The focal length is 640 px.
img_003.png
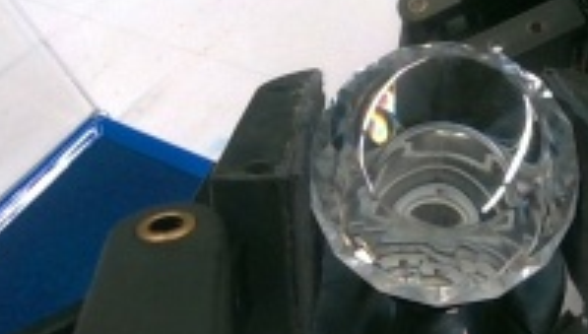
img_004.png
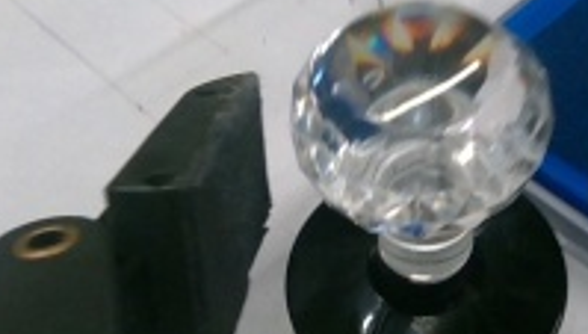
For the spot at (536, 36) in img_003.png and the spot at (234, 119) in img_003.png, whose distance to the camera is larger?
I think the spot at (234, 119) in img_003.png.
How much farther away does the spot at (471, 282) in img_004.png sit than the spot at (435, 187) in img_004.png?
Around 3.2 centimetres deeper.
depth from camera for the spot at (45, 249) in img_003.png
It's 24.3 centimetres away.
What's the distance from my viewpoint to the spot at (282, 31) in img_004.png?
Approximately 19.8 centimetres.
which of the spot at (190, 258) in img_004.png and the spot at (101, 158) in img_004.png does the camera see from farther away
It's the spot at (101, 158) in img_004.png.
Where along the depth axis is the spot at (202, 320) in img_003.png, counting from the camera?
The camera is 6.4 centimetres from the spot at (202, 320) in img_003.png.
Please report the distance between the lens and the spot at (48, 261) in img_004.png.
That's 7.7 centimetres.
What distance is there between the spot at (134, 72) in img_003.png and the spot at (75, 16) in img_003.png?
approx 6.0 centimetres
